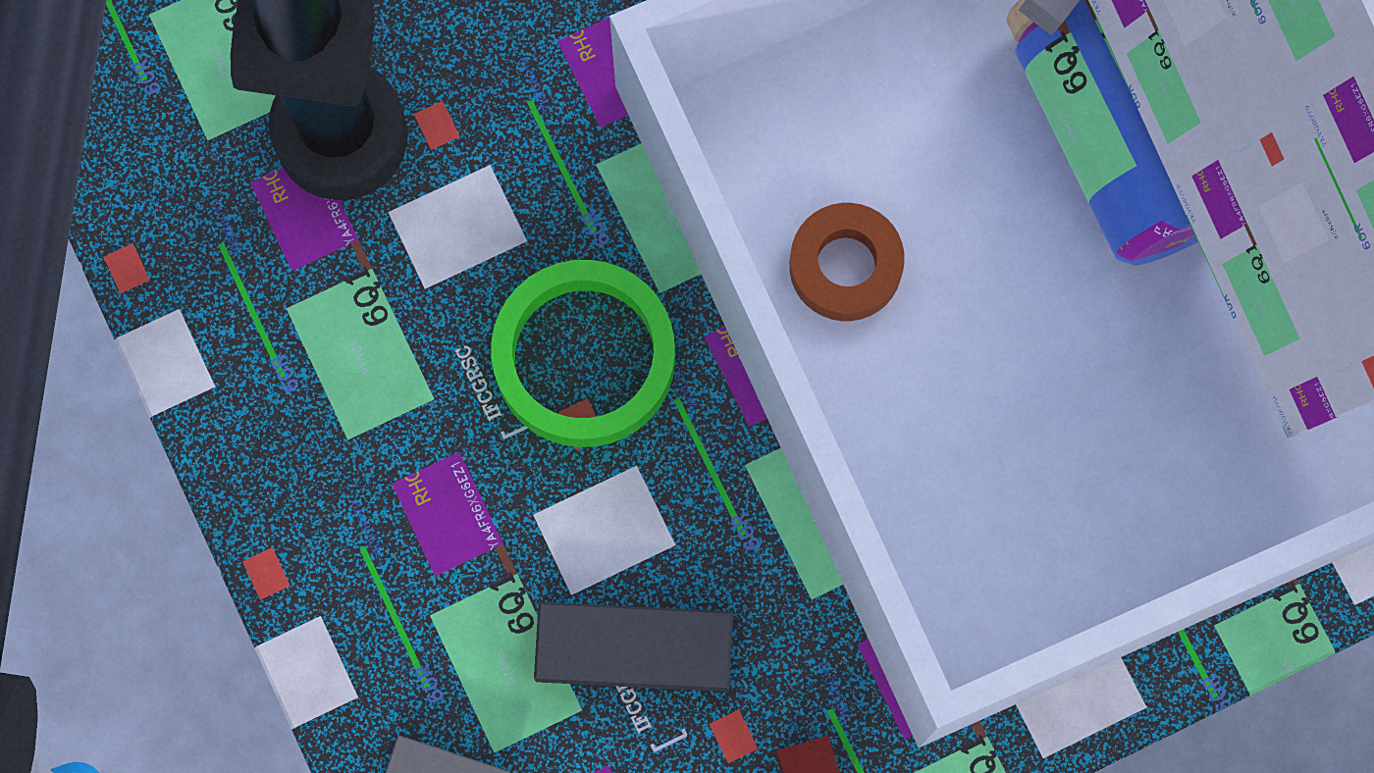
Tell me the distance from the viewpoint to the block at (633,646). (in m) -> About 1.51 meters.
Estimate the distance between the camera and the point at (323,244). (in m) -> About 1.58 meters.
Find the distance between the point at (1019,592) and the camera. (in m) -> About 1.54 meters.
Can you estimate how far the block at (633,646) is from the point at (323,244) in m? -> About 0.28 meters.
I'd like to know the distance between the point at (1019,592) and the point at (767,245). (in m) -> About 0.23 meters.
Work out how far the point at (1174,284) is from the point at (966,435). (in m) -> About 0.14 meters.
